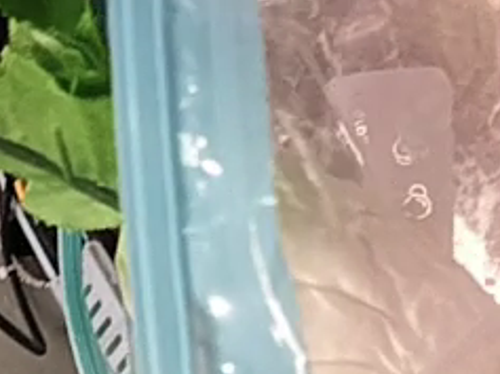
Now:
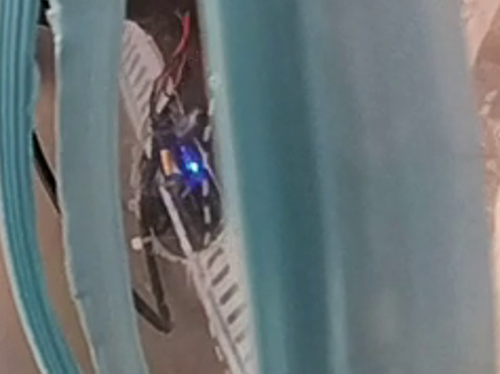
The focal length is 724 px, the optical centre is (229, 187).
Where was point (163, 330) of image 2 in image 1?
[37, 353]
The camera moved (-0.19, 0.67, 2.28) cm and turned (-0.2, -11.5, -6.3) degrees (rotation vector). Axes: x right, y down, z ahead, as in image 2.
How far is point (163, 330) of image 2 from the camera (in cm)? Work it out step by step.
Match in image 1: (37, 353)
Lens distortion: too large to triangulate
Depth ≈ 40.0 cm
